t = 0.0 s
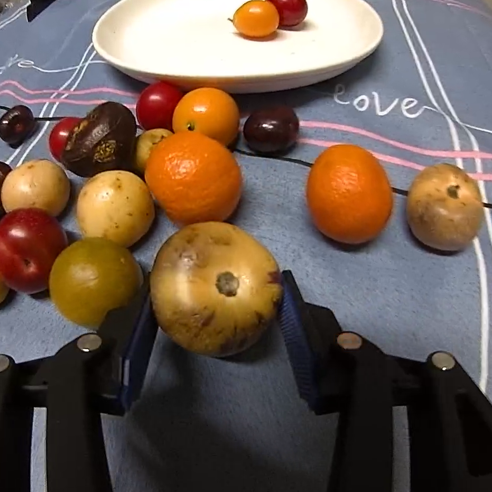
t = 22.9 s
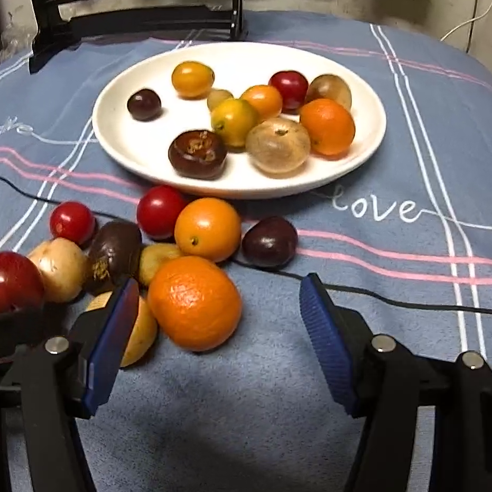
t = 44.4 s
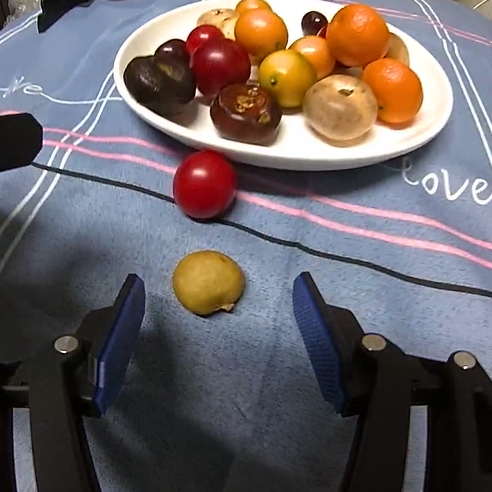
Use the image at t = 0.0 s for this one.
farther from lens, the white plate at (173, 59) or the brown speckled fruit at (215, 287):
white plate
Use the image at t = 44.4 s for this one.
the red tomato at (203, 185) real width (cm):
3
